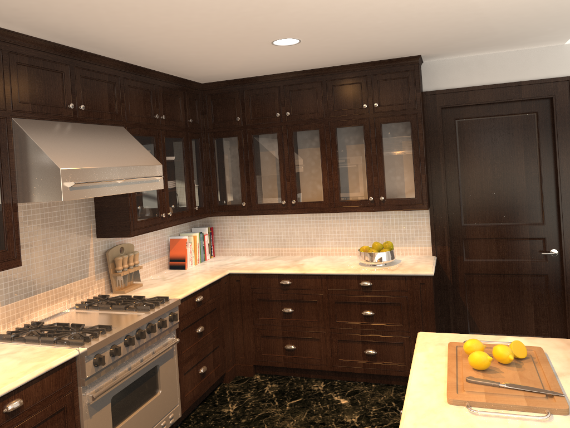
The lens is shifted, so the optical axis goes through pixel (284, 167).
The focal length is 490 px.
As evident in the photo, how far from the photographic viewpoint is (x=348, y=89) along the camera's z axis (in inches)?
165

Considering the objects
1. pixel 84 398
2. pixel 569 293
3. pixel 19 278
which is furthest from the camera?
pixel 569 293

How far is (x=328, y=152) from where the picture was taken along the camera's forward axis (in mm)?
4244

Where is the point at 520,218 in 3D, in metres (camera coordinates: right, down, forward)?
(1.98, 0.43, 4.13)

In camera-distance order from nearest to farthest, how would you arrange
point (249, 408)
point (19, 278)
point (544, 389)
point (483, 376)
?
1. point (544, 389)
2. point (483, 376)
3. point (19, 278)
4. point (249, 408)

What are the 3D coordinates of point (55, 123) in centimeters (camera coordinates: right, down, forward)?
(-134, -25, 287)

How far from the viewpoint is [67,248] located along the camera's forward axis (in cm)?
332

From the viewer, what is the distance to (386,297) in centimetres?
381

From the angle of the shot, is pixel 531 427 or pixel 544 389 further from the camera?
pixel 544 389

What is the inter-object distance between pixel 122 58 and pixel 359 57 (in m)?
1.80

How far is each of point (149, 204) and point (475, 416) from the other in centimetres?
274

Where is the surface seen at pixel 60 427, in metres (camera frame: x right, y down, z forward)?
(-1.10, 1.28, 2.42)

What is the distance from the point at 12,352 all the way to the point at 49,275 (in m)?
0.68

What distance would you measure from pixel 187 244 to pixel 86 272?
1088mm

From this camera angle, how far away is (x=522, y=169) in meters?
4.11

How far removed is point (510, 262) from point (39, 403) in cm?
358

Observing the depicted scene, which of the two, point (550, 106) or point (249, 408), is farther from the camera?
point (550, 106)

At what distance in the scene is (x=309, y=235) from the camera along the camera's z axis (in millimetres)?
4634

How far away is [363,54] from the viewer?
12.5 feet

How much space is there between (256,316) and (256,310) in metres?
0.06

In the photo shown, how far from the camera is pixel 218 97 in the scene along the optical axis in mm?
4569

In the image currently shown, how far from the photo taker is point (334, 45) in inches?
135

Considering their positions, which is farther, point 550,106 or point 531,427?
point 550,106
